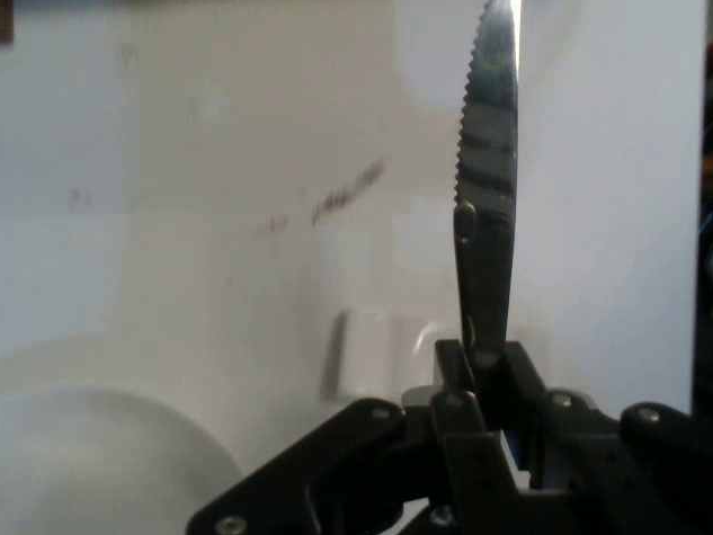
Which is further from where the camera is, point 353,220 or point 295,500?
point 353,220

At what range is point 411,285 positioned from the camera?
0.34 m

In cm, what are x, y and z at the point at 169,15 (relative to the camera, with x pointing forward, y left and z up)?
(35.4, 9.6, 13.0)

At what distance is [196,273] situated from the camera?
0.34 metres

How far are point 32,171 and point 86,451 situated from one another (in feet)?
0.46

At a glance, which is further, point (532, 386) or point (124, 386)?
point (124, 386)

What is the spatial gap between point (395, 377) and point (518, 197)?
11.6 cm

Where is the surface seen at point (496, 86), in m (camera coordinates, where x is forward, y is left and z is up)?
(0.161, -0.033, 0.043)

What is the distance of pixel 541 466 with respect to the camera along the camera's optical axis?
138 millimetres

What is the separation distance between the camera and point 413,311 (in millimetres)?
341

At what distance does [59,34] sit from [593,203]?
28.7cm

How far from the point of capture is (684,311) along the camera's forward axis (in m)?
0.35

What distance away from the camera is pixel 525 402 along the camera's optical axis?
0.14 meters

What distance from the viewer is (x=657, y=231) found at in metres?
0.36

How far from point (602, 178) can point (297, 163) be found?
15.9cm

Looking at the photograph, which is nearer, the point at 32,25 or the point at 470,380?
the point at 470,380

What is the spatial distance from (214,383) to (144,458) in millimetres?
45

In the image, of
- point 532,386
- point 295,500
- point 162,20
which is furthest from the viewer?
point 162,20

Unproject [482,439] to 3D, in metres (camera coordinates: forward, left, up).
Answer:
(0.118, -0.022, -0.030)

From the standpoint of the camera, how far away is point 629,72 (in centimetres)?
37.0

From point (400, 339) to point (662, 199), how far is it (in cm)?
16.0

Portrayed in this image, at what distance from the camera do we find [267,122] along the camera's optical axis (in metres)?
0.35

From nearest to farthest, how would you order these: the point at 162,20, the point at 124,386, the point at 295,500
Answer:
the point at 295,500 → the point at 124,386 → the point at 162,20
